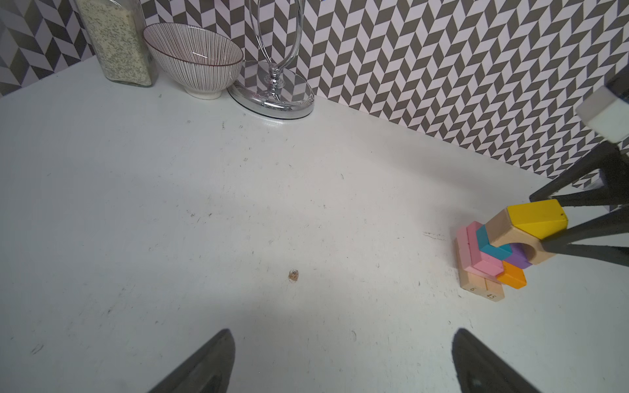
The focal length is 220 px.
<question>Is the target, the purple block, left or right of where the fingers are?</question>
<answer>It's right for the purple block.</answer>
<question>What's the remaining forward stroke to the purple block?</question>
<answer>About 13.8 centimetres.</answer>
